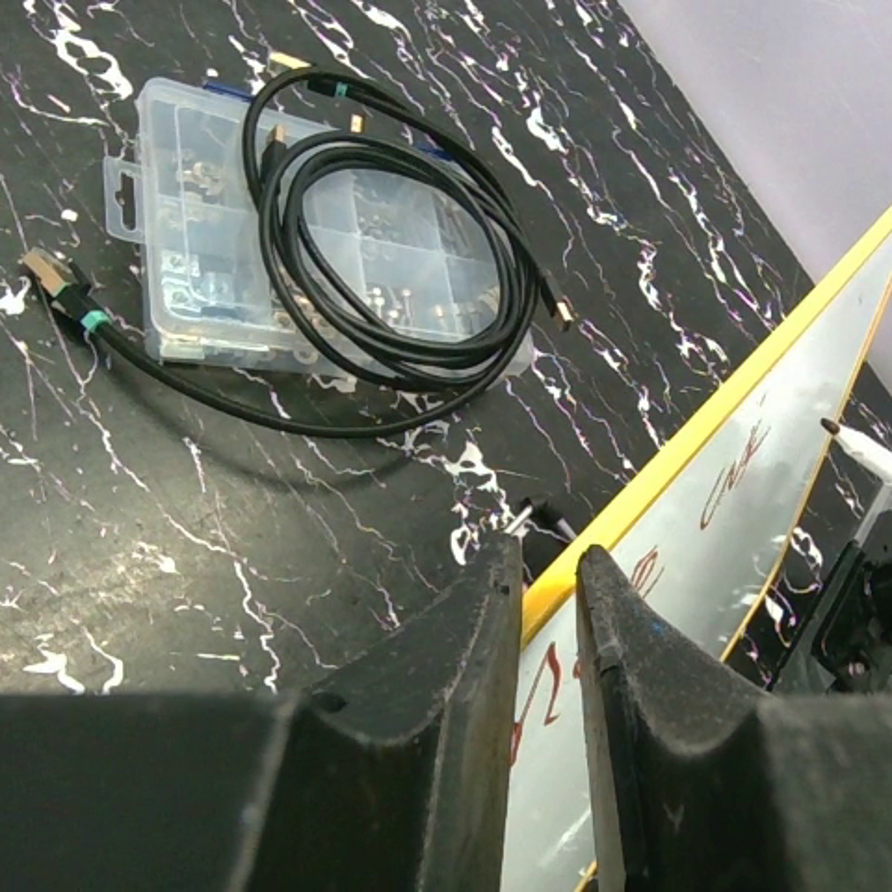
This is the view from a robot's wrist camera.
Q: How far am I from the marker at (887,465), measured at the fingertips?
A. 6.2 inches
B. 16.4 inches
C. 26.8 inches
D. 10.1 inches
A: A. 6.2 inches
